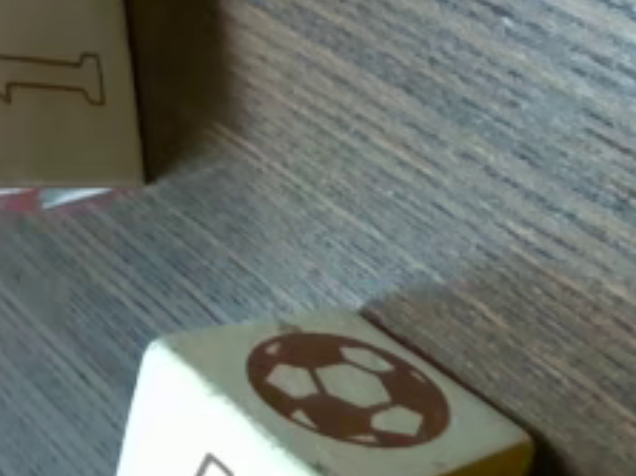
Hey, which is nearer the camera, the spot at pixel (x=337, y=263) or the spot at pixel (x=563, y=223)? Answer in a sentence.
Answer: Between the spot at pixel (x=337, y=263) and the spot at pixel (x=563, y=223), the lens is nearest to the spot at pixel (x=563, y=223).
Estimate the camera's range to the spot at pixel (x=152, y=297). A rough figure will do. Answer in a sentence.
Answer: The camera is separated from the spot at pixel (x=152, y=297) by 15 centimeters.
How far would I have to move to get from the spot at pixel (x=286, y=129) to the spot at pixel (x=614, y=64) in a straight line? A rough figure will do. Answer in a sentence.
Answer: As the crow flies, the spot at pixel (x=286, y=129) to the spot at pixel (x=614, y=64) is 5 centimeters.
